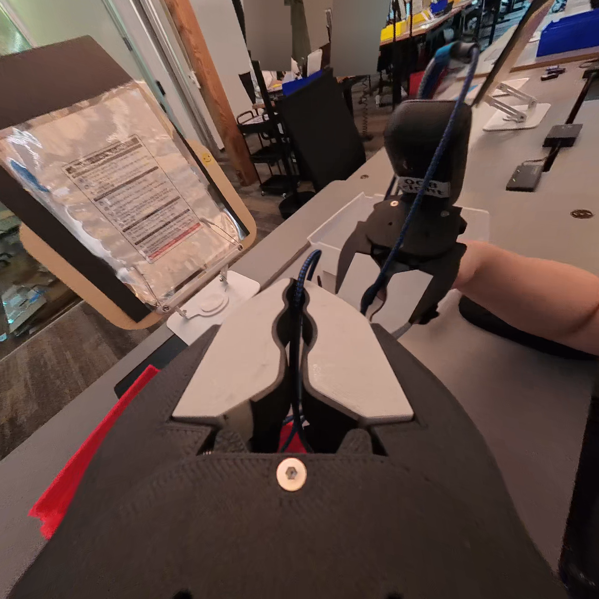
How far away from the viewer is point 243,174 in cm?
304.6

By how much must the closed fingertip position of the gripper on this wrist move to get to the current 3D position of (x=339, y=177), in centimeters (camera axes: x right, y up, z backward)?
(18.6, 55.7, -101.8)

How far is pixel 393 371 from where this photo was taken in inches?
3.00

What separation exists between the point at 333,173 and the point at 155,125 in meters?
0.842

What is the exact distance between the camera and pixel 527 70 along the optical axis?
1259mm

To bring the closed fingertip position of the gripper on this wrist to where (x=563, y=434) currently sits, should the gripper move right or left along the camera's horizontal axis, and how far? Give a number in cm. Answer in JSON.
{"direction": "right", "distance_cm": 32.6}

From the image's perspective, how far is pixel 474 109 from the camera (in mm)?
1130

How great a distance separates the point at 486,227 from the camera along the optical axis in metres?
0.480

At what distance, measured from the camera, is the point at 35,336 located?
2179mm

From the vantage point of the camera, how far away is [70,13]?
2.648 meters

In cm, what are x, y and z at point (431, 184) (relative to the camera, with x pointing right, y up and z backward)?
(9.6, 8.3, -18.2)

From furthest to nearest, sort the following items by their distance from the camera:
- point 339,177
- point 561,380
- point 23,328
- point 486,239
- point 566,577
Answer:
point 23,328, point 339,177, point 486,239, point 561,380, point 566,577

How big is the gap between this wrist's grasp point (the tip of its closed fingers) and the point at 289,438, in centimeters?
21.5

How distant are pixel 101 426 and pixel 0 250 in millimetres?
6288

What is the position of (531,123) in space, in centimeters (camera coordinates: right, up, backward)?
(83.3, 63.2, -90.2)

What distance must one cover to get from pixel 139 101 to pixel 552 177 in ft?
3.217

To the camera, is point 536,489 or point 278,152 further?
point 278,152

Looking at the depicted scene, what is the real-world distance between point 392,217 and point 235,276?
56.0 cm

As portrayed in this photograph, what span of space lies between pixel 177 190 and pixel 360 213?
42.7 cm

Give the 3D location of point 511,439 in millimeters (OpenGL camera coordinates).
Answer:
(269, -178, -319)

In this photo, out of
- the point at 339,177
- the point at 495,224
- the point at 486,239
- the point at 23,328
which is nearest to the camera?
the point at 486,239

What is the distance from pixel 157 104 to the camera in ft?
1.433

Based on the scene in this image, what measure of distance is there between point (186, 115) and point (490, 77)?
4.024 meters

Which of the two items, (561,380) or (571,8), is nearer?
(561,380)

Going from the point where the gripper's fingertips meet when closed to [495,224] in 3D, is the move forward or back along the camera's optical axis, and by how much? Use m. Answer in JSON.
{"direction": "forward", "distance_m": 0.437}

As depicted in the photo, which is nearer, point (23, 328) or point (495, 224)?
point (495, 224)

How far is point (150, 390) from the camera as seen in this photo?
71 mm
